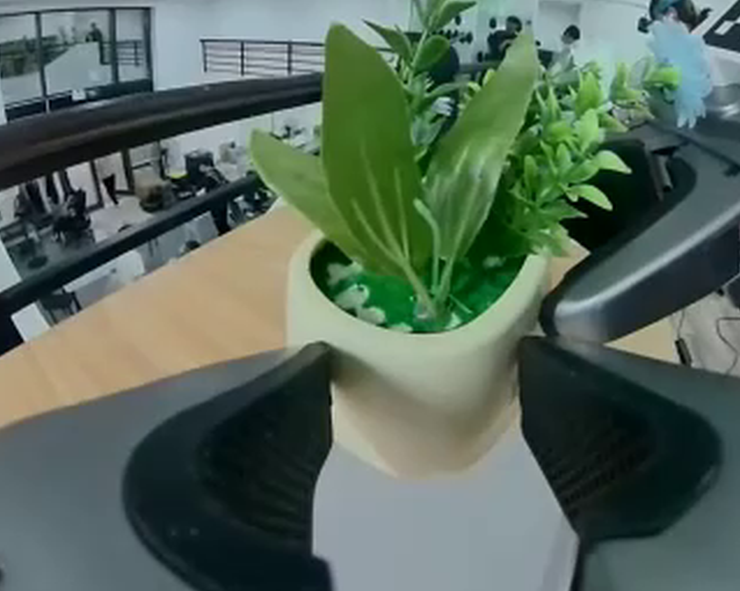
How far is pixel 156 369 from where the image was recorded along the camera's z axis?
0.43 m

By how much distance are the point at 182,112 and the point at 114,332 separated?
0.38m

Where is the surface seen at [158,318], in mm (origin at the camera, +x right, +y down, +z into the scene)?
(-301, 47, 494)

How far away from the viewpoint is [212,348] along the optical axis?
465 millimetres

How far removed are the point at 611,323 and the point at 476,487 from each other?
309 millimetres

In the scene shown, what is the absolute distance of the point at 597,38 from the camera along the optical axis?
3.55m

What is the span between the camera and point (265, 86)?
0.68 meters

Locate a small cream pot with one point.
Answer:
(425,367)

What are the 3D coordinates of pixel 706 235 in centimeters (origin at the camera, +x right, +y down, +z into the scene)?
(10.4, -1.1, 8.1)

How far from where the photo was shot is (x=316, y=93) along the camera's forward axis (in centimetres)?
82.2

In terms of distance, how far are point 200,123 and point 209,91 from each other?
2.58 inches

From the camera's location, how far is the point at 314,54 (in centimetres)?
556.6

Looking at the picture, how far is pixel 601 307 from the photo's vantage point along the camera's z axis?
9.6 cm

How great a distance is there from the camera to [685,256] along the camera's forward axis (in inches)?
3.34

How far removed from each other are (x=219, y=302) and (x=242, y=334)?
0.08 m

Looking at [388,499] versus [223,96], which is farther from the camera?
[223,96]
